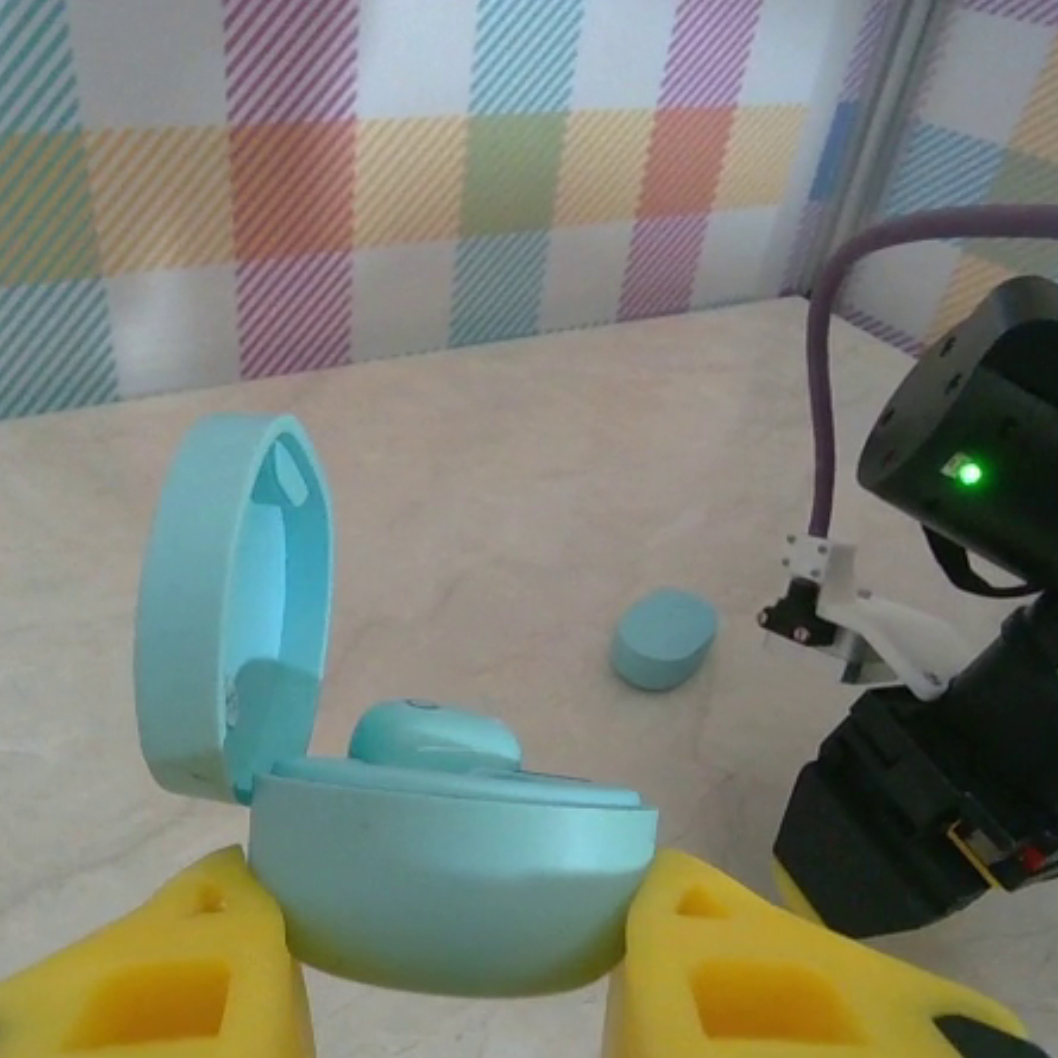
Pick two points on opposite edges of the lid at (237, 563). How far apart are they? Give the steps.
True size ~ 3.7 cm
Endpoints: (216, 798), (251, 414)
Size in the image = sqrt((251 - 216)**2 + (798 - 414)**2) = 386 px
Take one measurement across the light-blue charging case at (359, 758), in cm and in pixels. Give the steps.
True size ~ 5.3 cm
Endpoints: (153, 533), (571, 988)
Size in the image = sqrt((571 - 153)**2 + (988 - 533)**2) = 618 px
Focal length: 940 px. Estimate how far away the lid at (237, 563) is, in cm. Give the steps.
Depth = focal length * true size / size in the image = 940 * 3.7 / 386 = 9.0 cm
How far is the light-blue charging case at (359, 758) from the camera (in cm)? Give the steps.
Depth = focal length * true size / size in the image = 940 * 5.3 / 618 = 8.1 cm
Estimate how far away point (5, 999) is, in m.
0.065
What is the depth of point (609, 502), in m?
0.584
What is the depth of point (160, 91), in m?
0.550
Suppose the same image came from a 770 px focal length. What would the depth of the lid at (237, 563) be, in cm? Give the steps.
Depth = focal length * true size / size in the image = 770 * 3.7 / 386 = 7.4 cm
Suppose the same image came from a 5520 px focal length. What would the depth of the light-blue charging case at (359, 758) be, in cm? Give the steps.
Depth = focal length * true size / size in the image = 5520 * 5.3 / 618 = 47.3 cm
